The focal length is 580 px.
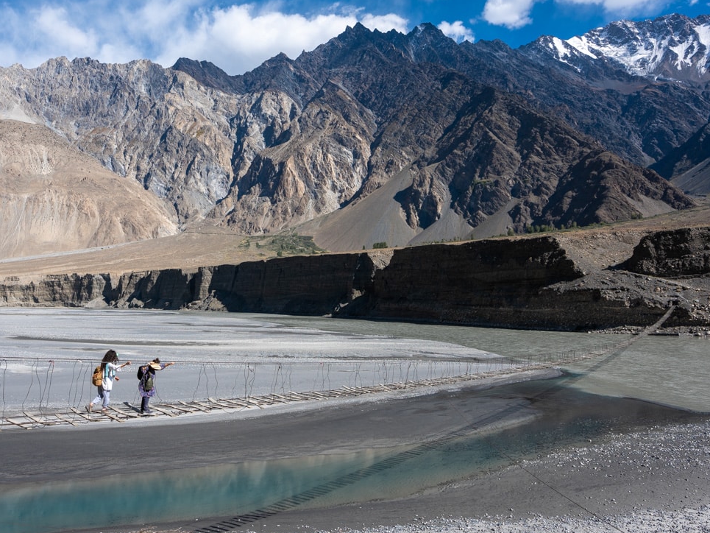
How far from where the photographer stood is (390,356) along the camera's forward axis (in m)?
31.2

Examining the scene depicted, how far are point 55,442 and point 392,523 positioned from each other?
8428 millimetres

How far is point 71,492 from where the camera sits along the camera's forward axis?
33.7 feet

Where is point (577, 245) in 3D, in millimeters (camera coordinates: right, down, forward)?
(19707, -1807, 52871)

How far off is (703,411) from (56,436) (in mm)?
18389

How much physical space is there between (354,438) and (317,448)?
1.32 meters

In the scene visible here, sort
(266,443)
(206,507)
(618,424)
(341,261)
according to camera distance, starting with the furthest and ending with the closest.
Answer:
1. (341,261)
2. (618,424)
3. (266,443)
4. (206,507)

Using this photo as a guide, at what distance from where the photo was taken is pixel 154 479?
1113 cm

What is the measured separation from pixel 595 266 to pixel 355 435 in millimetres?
41570

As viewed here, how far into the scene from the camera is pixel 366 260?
68.7m

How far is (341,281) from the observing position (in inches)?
2750

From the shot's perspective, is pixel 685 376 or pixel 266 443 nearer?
pixel 266 443

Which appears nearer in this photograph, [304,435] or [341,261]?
[304,435]

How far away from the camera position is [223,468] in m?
12.0

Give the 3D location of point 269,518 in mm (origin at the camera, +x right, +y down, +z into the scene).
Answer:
(-1421, 4160, 9428)

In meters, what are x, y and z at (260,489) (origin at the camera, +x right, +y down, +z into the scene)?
(-1.81, 4.26, 10.89)

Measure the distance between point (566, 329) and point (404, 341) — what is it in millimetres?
15111

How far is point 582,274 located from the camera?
4894 centimetres

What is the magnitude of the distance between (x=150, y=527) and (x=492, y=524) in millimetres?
5402

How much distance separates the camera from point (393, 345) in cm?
3743

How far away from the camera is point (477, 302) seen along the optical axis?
56223 millimetres

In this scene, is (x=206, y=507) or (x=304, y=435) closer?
(x=206, y=507)

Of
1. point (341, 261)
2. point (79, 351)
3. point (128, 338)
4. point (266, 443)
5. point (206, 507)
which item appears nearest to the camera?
point (206, 507)
